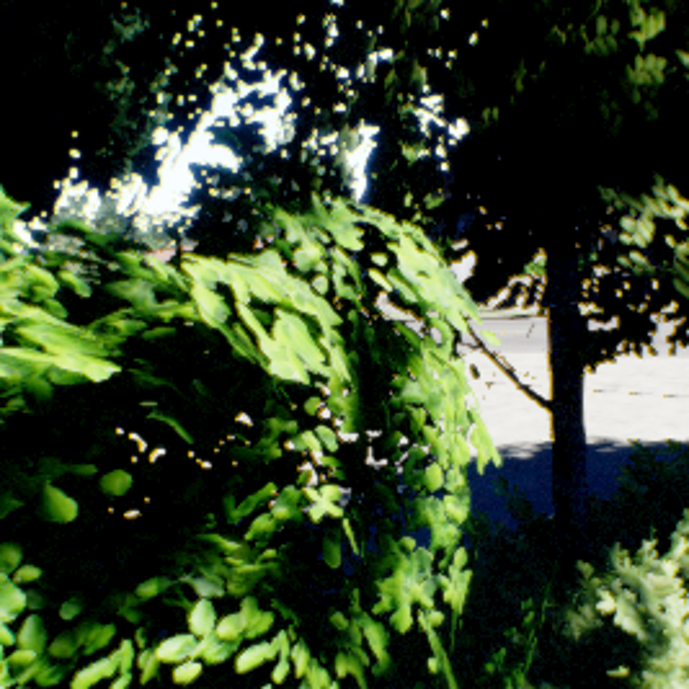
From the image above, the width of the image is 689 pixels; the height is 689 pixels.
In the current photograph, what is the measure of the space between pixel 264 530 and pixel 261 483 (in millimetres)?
1275

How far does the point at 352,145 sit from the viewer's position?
2.11 metres

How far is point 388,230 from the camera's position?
2.13 metres

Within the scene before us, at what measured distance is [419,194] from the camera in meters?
2.93

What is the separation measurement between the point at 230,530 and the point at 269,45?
1.54 meters

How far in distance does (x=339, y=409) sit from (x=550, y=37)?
1.29m

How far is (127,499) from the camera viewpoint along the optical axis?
64.0 inches

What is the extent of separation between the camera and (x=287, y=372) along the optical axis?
142 cm

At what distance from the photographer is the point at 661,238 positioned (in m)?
2.76

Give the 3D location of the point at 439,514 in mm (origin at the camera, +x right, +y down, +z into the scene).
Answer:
(244, 437, 2024)

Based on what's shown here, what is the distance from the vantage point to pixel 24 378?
4.97ft

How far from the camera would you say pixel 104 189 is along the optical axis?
1223 inches

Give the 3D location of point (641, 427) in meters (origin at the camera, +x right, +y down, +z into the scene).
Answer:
(3.62, 1.05, 9.76)

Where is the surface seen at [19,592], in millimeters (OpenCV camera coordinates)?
(-582, 456, 1489)

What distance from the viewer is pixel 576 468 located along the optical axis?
3109 mm
